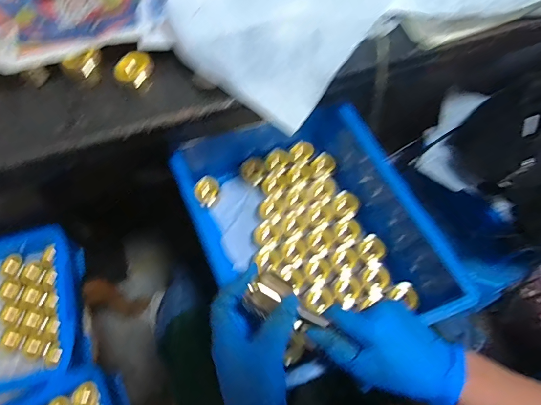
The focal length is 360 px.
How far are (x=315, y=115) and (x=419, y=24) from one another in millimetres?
172

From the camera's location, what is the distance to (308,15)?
45.0 cm

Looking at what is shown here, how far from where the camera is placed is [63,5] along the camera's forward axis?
453mm

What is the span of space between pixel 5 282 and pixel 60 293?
0.13m

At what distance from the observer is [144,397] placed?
0.94m

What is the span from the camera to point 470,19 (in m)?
0.50

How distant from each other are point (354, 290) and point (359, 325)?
0.18 metres

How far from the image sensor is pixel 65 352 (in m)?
0.50

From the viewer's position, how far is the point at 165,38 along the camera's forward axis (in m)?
0.43

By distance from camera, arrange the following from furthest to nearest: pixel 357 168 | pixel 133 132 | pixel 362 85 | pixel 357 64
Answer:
pixel 357 168
pixel 362 85
pixel 357 64
pixel 133 132

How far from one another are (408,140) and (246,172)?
0.32 metres

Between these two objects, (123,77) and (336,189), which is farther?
(336,189)

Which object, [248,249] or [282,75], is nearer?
[282,75]

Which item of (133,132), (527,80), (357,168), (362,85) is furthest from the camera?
(527,80)

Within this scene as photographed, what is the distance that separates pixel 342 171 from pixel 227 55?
0.27 m

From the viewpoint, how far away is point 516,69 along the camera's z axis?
0.66 metres

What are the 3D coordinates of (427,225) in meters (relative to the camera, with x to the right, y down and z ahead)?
(0.182, 0.027, 0.454)

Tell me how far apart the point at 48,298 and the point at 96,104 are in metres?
0.36

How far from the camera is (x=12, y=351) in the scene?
53.0 cm

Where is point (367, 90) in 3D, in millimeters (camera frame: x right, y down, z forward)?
(133, -156, 533)

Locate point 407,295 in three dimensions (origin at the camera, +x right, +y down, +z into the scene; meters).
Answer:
(0.181, 0.125, 0.509)

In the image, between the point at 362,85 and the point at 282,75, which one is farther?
the point at 362,85

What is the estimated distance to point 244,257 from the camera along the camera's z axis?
0.54 meters
